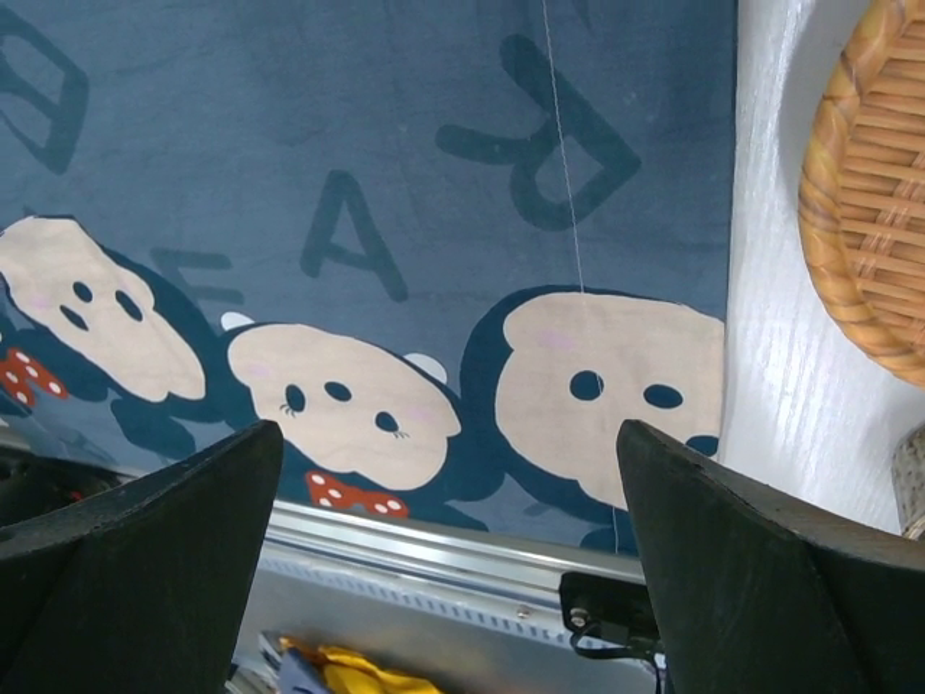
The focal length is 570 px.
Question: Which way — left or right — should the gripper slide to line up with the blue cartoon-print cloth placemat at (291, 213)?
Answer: left

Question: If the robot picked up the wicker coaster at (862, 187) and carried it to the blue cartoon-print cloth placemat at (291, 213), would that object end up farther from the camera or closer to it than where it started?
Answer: farther

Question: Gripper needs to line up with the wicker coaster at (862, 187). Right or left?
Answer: right

